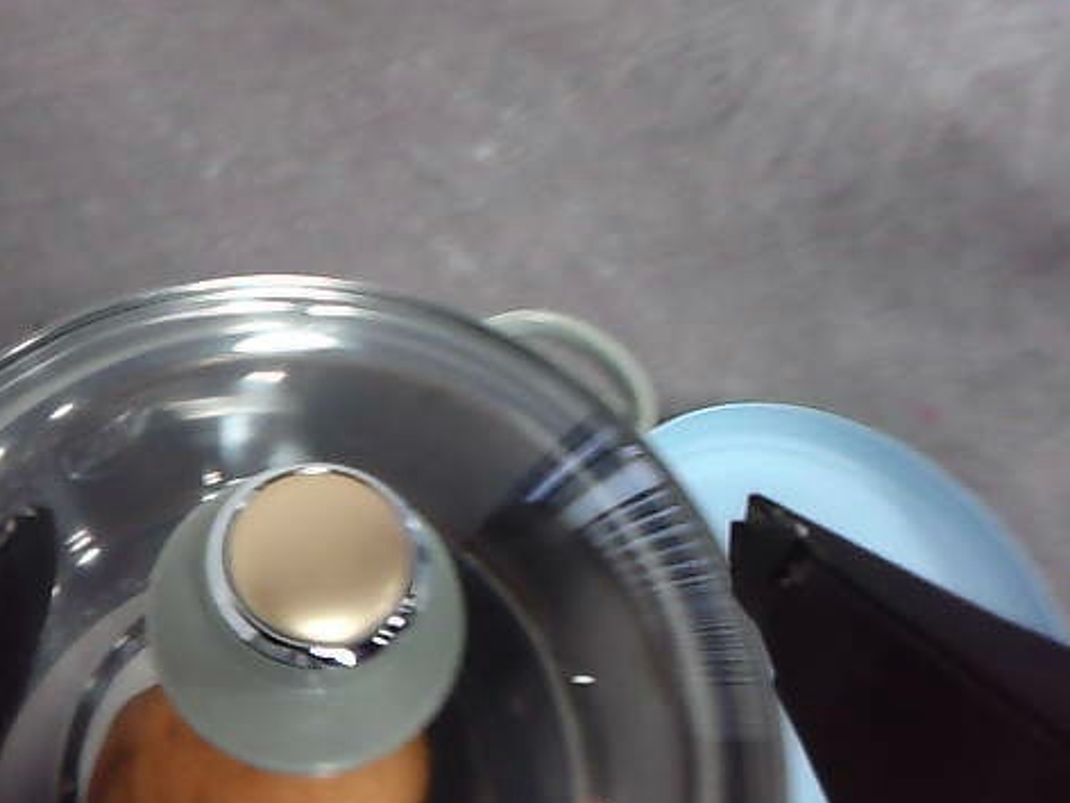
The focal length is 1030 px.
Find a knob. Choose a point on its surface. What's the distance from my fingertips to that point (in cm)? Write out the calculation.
Where the fingertips would meet: pixel (397, 533), depth ≈ 13.3 cm
Knob: pixel (311, 613), depth ≈ 21.1 cm
Ahead = object depth - fingertip depth = 21.1 - 13.3 = 7.8 cm
Right of the fingertips ≈ -1.8 cm
Down from the fingertips ≈ 3.2 cm
Distance = √(ahead² + right² + down²) = √(7.8² + (-1.8)² + 3.2²) = 8.6 cm
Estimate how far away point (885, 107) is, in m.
0.698
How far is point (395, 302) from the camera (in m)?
0.333
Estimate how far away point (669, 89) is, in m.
0.673
